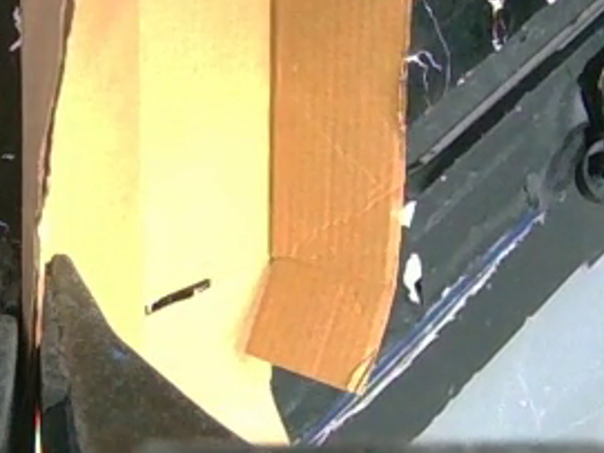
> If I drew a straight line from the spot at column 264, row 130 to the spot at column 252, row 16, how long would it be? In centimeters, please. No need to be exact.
4 cm
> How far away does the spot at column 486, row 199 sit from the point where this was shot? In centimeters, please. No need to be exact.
48 cm
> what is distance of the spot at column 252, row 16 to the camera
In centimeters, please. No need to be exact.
32 cm
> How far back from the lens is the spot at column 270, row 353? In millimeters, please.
360 mm
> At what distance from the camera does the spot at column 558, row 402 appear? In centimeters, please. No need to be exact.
59 cm
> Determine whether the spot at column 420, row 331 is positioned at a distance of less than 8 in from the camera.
no
